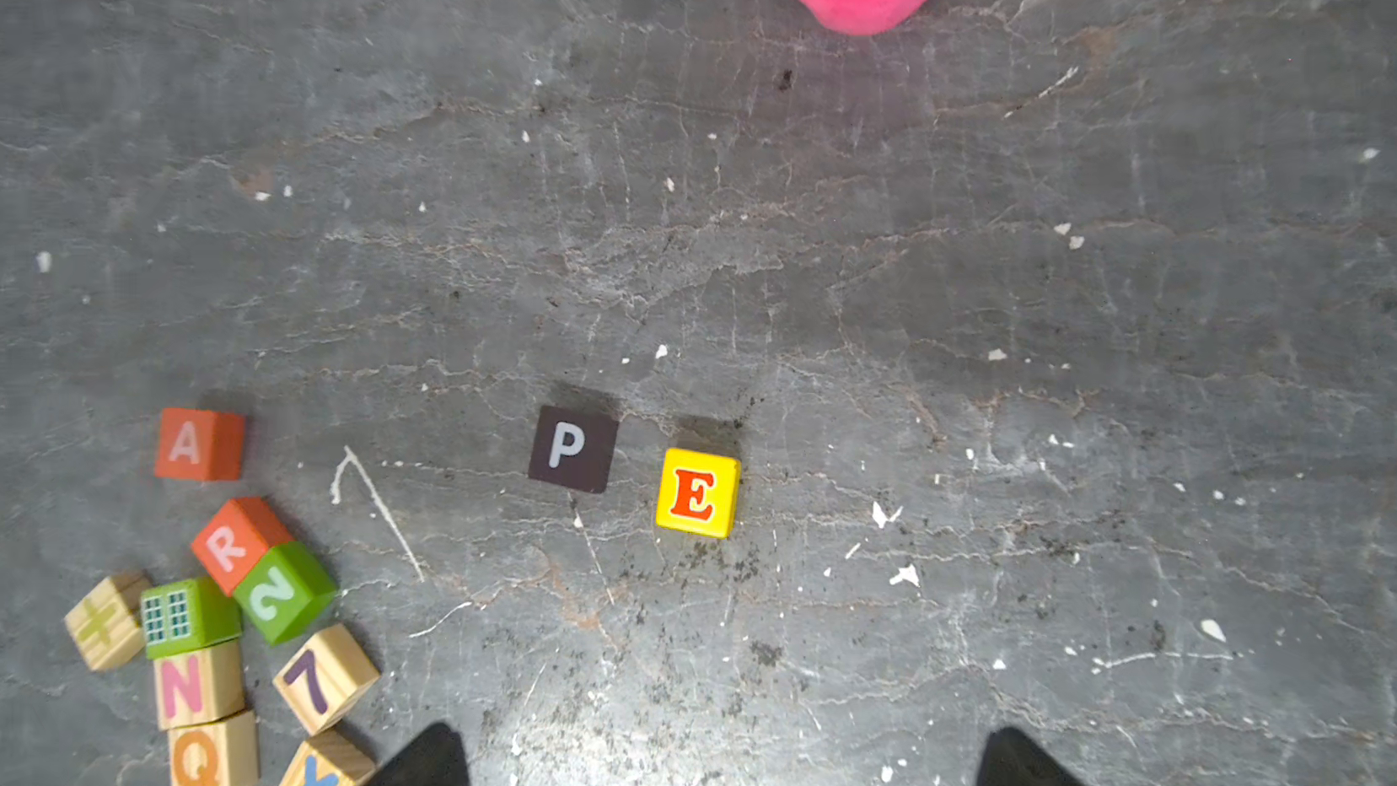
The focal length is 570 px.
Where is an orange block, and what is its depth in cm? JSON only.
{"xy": [246, 530], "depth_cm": 25.1}
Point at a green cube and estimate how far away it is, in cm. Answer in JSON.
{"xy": [285, 593], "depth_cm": 24.6}
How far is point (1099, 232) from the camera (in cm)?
22.5
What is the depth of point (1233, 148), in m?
0.220
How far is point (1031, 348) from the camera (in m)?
0.226
